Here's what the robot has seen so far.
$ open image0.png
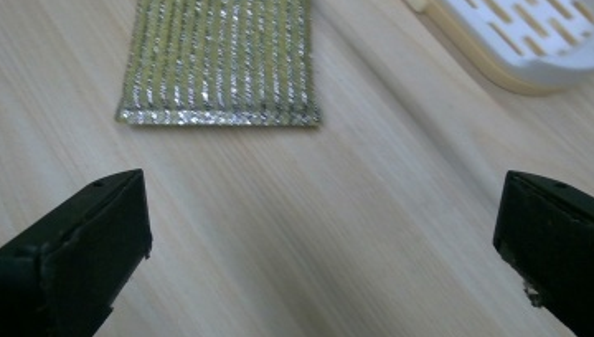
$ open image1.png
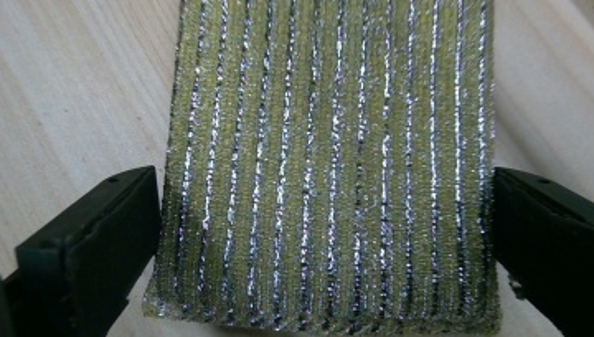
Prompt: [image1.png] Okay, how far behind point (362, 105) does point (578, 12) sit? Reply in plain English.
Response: That's about 0.9 inches.

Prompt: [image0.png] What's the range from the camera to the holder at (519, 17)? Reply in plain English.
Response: Its depth is about 7.0 inches.

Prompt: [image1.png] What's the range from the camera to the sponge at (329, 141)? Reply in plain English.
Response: Somewhere near 3.4 inches.

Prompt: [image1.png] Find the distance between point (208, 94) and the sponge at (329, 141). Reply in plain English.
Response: Somewhere around 1.2 inches.

